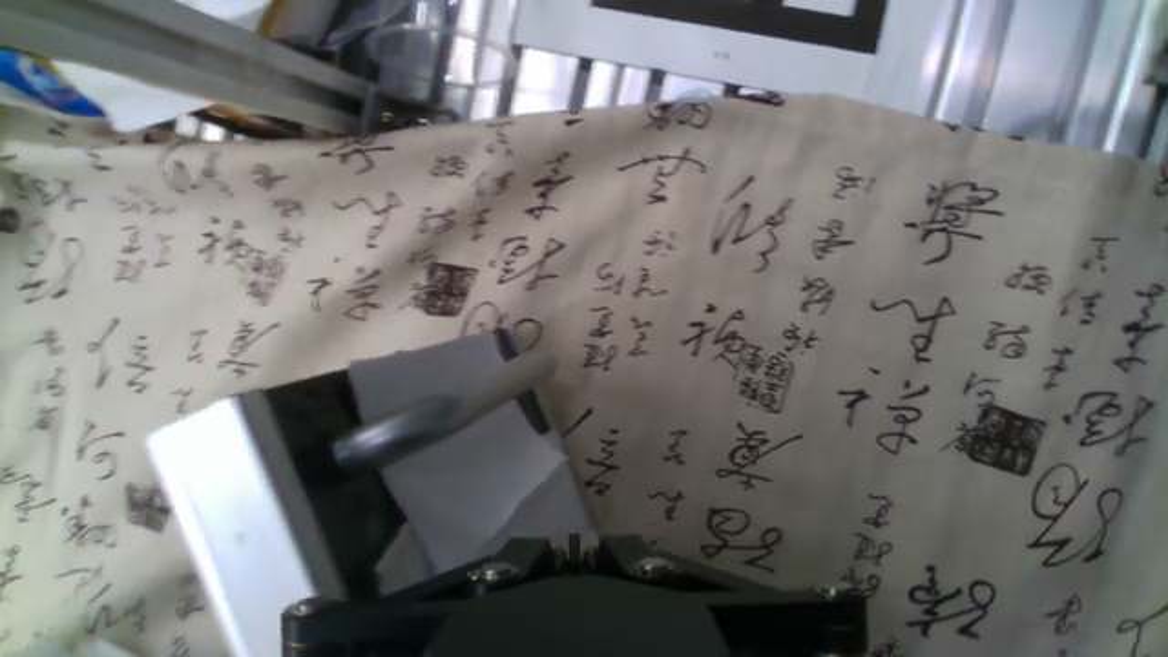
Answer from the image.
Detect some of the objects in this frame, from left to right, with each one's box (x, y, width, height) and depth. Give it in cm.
white paper sheet: [0, 97, 1168, 560], 42.4 cm
blue plastic package: [0, 49, 104, 68], 44.0 cm
white paper sheet: [55, 0, 215, 133], 41.1 cm
clear plastic container: [365, 22, 151, 82], 45.5 cm

